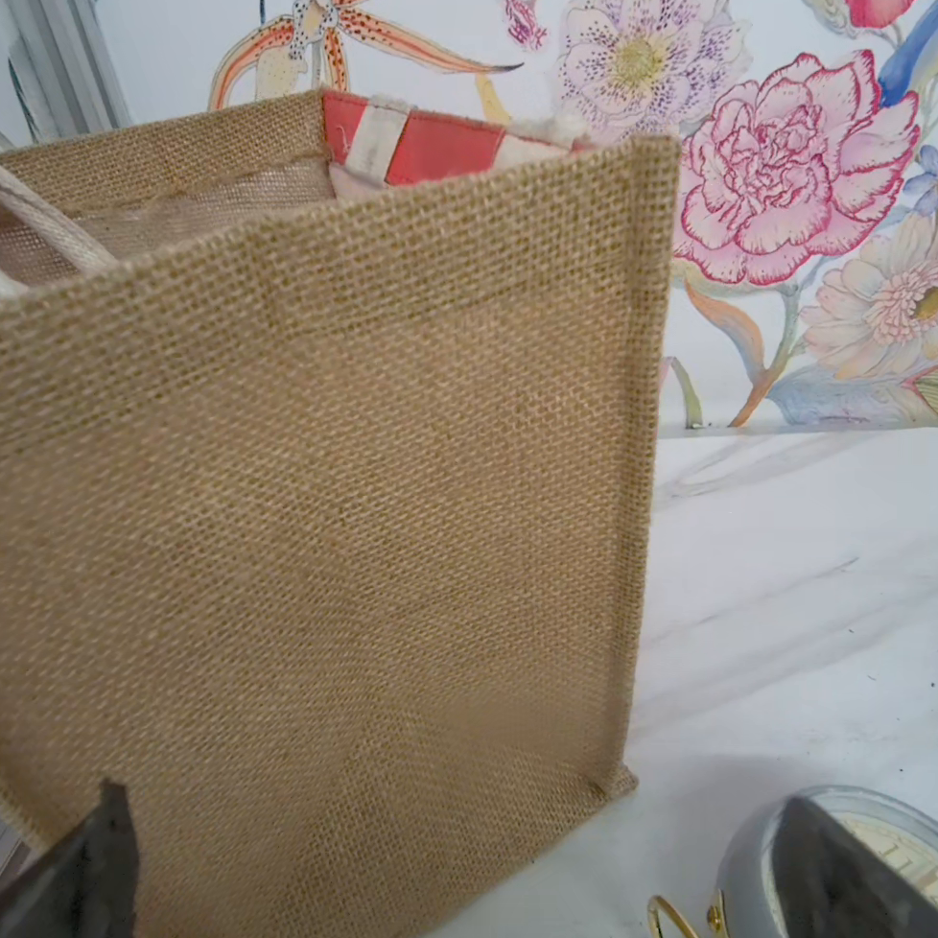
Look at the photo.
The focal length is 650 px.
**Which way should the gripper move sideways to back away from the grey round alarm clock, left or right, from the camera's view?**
left

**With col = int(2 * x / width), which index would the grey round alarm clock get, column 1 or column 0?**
column 1

